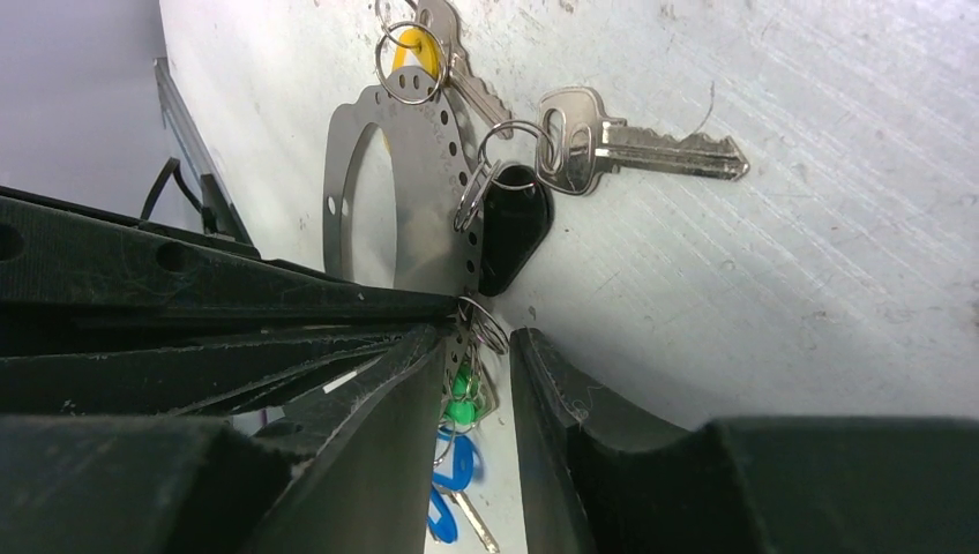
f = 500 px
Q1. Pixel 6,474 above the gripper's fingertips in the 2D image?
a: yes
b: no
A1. b

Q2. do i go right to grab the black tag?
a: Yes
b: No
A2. a

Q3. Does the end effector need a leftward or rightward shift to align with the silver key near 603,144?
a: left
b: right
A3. b

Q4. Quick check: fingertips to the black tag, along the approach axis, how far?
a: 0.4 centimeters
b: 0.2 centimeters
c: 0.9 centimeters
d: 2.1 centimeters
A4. d

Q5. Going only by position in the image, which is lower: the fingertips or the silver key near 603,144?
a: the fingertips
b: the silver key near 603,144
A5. a

